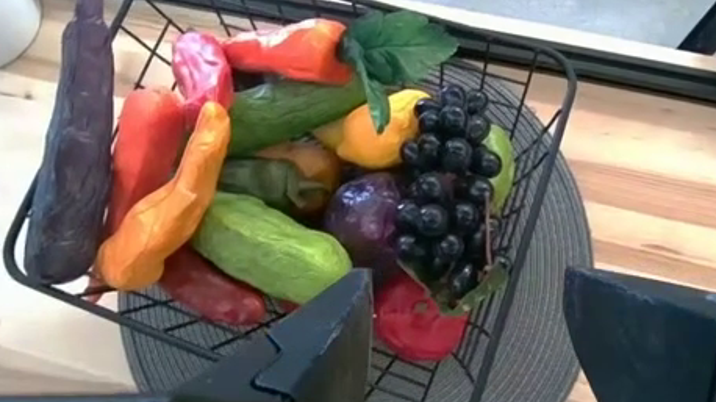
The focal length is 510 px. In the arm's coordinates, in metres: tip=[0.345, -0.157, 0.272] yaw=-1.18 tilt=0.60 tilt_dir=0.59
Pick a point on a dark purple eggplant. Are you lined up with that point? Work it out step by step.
Dark purple eggplant: pixel (75, 169)
Going straight down, the gripper lands at: (488, 309)
Gap right in the picture ≈ -0.225 m
Gap up in the picture ≈ 0.072 m
Picture right, in the arm's axes = (cos(yaw), sin(yaw)) = (cos(-1.18), sin(-1.18)) = (0.381, -0.925)
Picture up, in the arm's axes = (-sin(yaw), cos(yaw)) = (0.925, 0.381)
Move = gap right × picture right + gap up × picture up = -0.225 × (0.381, -0.925) + 0.072 × (0.925, 0.381) = (-0.019, 0.236) m
Goal = tip + move = (0.345, -0.157) + (-0.019, 0.236) = (0.326, 0.079) m
Distance to move = √((-0.019)² + 0.236²) = 0.237 m
Lined up (within 0.02 m)? 0.237 ≥ 0.02, so no
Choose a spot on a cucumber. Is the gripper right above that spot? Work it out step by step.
Cucumber: pixel (280, 108)
Going straight down, the gripper lands at: (488, 309)
Gap right in the picture ≈ -0.133 m
Gap up in the picture ≈ 0.128 m
Picture right, in the arm's axes = (cos(yaw), sin(yaw)) = (cos(-1.18), sin(-1.18)) = (0.381, -0.925)
Picture up, in the arm's axes = (-sin(yaw), cos(yaw)) = (0.925, 0.381)
Move = gap right × picture right + gap up × picture up = -0.133 × (0.381, -0.925) + 0.128 × (0.925, 0.381) = (0.068, 0.172) m
Goal = tip + move = (0.345, -0.157) + (0.068, 0.172) = (0.413, 0.015) m
Distance to move = √(0.068² + 0.172²) = 0.185 m
Lined up (within 0.02 m)? 0.185 ≥ 0.02, so no
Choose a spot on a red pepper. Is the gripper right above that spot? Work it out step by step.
Red pepper: pixel (291, 50)
Going straight down, the gripper lands at: (488, 309)
Gap right in the picture ≈ -0.116 m
Gap up in the picture ≈ 0.153 m
Picture right, in the arm's axes = (cos(yaw), sin(yaw)) = (cos(-1.18), sin(-1.18)) = (0.381, -0.925)
Picture up, in the arm's axes = (-sin(yaw), cos(yaw)) = (0.925, 0.381)
Move = gap right × picture right + gap up × picture up = -0.116 × (0.381, -0.925) + 0.153 × (0.925, 0.381) = (0.097, 0.166) m
Goal = tip + move = (0.345, -0.157) + (0.097, 0.166) = (0.442, 0.009) m
Distance to move = √(0.097² + 0.166²) = 0.192 m
Lined up (within 0.02 m)? 0.192 ≥ 0.02, so no
